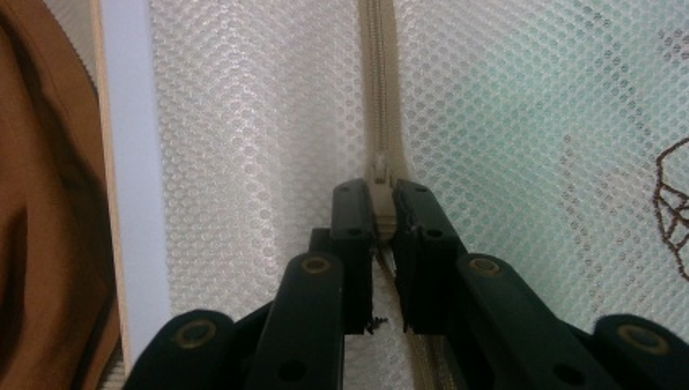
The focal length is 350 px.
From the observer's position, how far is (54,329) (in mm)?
157

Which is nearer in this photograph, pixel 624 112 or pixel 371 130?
pixel 371 130

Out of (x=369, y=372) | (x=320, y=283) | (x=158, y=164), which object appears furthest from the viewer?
(x=158, y=164)

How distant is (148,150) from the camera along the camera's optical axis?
121mm

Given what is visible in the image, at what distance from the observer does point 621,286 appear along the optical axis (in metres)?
0.132

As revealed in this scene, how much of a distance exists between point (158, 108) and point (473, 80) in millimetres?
113

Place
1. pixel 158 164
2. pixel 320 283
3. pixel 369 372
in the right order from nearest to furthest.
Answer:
pixel 320 283 → pixel 369 372 → pixel 158 164

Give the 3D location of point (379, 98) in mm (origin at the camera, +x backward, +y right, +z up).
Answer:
(-116, 12, 32)

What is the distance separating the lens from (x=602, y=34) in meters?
0.133

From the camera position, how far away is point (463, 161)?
12.9 centimetres

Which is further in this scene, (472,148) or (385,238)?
(472,148)

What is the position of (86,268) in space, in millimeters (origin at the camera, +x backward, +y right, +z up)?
(-168, -123, -36)

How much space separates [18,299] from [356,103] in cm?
17.7

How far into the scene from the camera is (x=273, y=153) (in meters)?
0.123

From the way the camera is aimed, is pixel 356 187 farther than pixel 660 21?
No

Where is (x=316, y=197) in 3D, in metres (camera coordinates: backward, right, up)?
(-0.125, -0.010, -0.001)

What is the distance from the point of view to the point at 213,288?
4.71 inches

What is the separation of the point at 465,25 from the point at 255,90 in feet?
0.267

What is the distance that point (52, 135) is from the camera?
17.0 centimetres

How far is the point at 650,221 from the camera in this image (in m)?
0.130

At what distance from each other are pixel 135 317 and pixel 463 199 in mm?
121

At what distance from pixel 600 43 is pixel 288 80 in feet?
0.390

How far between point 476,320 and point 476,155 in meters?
0.082
